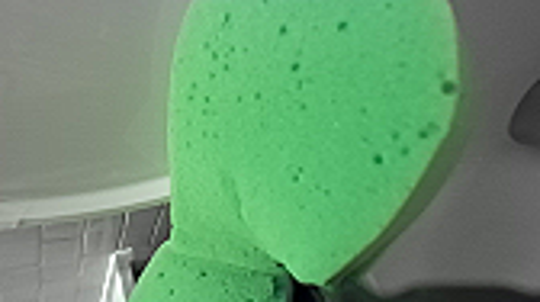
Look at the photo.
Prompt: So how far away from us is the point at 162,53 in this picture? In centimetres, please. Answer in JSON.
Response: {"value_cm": 19.0}

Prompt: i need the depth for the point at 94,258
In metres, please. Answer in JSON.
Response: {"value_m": 0.712}

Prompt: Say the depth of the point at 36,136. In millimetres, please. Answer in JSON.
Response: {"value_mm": 194}

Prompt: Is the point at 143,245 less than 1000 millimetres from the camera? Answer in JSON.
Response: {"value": true}

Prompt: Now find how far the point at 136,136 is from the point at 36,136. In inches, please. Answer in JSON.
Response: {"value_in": 2.5}

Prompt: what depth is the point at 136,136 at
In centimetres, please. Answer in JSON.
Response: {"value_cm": 21.4}

